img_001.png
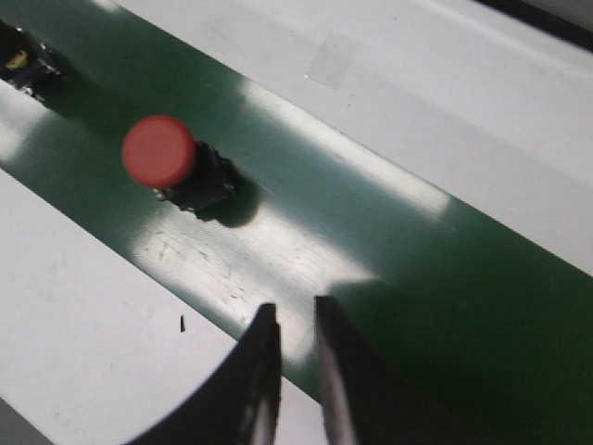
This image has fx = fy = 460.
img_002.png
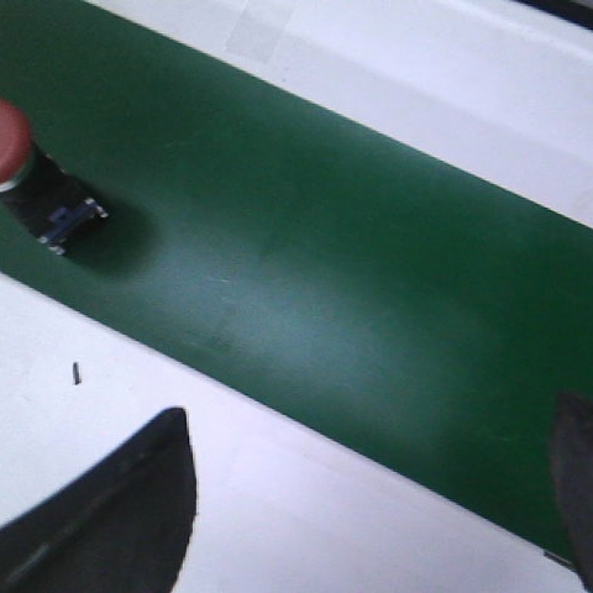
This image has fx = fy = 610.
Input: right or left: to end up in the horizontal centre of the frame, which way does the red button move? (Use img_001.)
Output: right
